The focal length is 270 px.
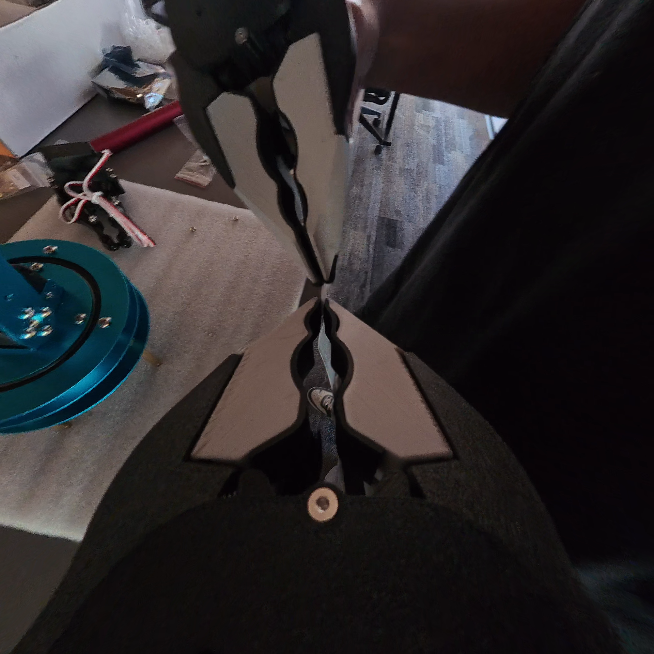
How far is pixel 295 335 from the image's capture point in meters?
0.104

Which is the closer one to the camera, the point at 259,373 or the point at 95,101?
the point at 259,373

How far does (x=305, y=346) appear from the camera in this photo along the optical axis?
10.0cm

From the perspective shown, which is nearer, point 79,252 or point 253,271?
point 79,252

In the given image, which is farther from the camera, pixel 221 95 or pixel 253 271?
pixel 253 271

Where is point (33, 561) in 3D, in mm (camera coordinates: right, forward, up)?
(-180, 169, -144)

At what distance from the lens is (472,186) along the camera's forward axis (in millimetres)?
203

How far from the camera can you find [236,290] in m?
0.267

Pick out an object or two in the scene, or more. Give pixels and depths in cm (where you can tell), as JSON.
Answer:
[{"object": "white box", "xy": [46, 71], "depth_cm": 31.6}, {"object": "red tube", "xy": [141, 127], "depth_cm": 34.1}, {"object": "thin pale plastic sheet", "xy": [324, 341]}, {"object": "white foam sheet", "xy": [212, 300], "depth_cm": 25.8}]

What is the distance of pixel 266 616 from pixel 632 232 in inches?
6.49

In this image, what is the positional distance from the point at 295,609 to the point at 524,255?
6.86 inches

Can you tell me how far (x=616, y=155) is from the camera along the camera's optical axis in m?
0.116

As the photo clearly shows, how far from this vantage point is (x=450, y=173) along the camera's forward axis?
2.233 meters

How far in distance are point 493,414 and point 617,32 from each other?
0.187 meters

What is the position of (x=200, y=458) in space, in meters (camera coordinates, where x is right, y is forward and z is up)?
(-0.029, 0.063, -0.030)

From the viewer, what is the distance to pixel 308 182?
125mm

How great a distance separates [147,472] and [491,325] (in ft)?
0.572

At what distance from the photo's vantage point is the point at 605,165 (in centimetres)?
11.9
